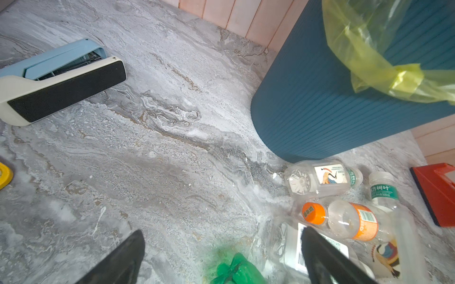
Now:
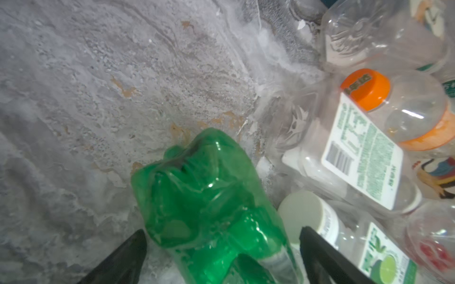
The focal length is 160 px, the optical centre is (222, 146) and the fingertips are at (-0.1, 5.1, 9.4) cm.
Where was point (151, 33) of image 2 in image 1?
[206, 205]
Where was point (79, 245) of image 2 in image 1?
out of view
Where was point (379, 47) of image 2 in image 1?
[312, 194]
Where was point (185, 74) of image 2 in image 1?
[222, 221]
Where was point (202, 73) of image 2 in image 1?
[229, 217]
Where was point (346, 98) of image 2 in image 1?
[302, 223]
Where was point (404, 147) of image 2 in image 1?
[355, 240]
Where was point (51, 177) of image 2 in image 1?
out of view
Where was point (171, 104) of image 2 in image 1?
[217, 238]
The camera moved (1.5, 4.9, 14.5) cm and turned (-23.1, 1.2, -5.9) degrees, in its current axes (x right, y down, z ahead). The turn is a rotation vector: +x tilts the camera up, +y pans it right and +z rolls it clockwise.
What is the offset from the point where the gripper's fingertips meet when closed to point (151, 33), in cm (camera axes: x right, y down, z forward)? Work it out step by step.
In image 1: (206, 205)
Lens distortion: small, but non-square pixels can throw off triangulation
Depth ≈ 10.6 cm
Right of the camera ≈ -4.7 cm
Down from the camera ≈ -7.1 cm
From the fingertips = (right, down, depth) - fingertips = (-4.7, -7.1, 10.6) - (-0.1, 5.1, 9.4) = (-4.6, -12.2, 1.2) cm
Would the fingertips close on that exact spot? no
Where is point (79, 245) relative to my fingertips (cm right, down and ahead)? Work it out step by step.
In image 1: out of view, so can't triangulate
Depth ≈ 9.0 cm
Right of the camera ≈ -8.1 cm
Down from the camera ≈ 5.2 cm
From the fingertips = (right, down, depth) - fingertips = (-8.1, 5.2, 9.0) - (-0.1, 5.1, 9.4) = (-8.0, 0.1, -0.4) cm
Would the fingertips close on that exact spot? no
